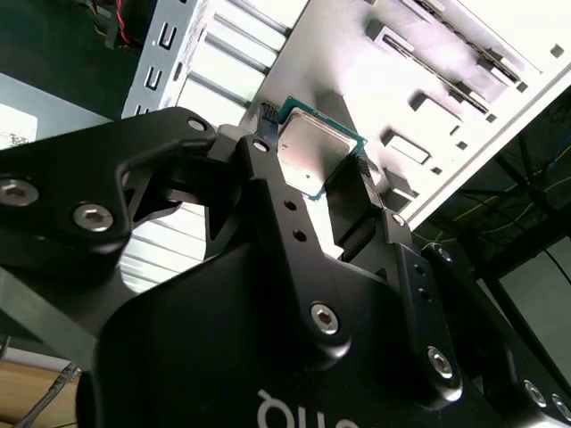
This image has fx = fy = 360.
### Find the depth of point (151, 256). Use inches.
about 19.4 in

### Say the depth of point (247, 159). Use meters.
about 0.104 m

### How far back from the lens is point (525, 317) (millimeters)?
about 1280 mm

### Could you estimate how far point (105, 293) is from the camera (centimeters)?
about 6.7 cm

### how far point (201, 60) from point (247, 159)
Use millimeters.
about 268 mm

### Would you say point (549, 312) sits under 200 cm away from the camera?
yes

